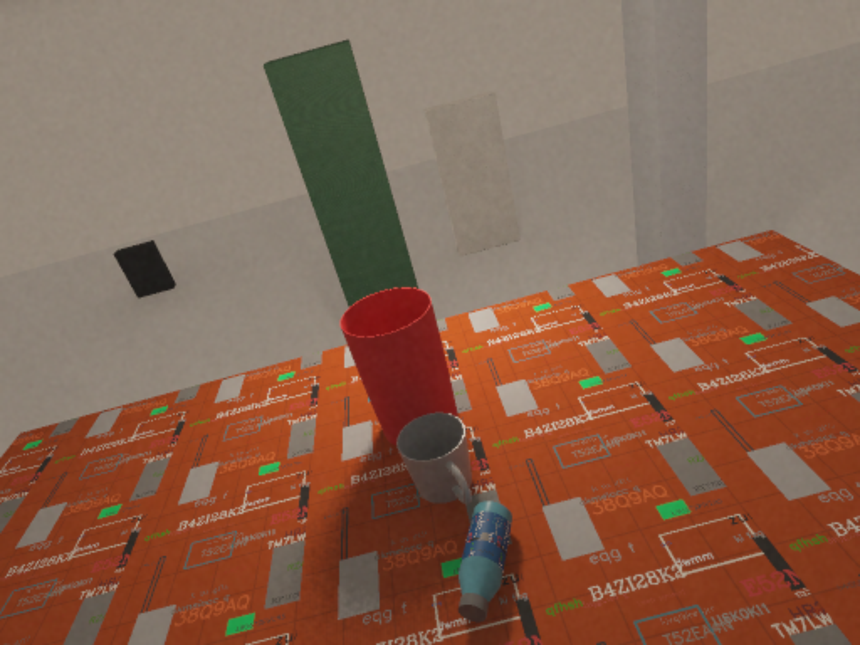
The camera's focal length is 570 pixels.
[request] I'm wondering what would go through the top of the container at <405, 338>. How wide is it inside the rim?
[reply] ~13.0 centimeters
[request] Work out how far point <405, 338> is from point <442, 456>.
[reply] ~16.1 centimeters
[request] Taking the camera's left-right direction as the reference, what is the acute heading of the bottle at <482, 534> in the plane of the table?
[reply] ~74°
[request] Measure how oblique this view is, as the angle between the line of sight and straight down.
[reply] ~61°
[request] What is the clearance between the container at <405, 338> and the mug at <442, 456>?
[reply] ~3.2 centimeters
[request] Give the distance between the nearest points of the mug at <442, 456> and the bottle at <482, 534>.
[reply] ~1.1 centimeters
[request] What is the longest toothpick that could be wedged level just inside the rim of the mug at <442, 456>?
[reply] ~8.8 centimeters
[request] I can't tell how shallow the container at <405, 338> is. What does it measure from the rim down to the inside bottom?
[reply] ~20.1 centimeters
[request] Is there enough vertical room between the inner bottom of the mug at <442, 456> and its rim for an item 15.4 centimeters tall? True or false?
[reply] False
